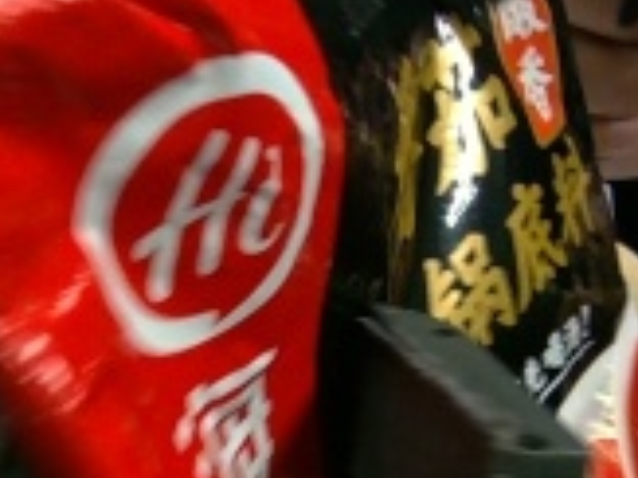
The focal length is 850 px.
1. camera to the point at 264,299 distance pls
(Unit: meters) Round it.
The point at 264,299 sits about 0.08 meters away.
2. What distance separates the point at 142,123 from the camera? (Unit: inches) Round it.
Depth: 3 inches.
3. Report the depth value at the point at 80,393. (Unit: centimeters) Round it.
7 centimeters or so.
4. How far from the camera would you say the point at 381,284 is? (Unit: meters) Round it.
I'd say 0.11 meters.
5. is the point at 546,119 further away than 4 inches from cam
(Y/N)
Y.
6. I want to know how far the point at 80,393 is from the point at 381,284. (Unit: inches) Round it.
Roughly 2 inches.
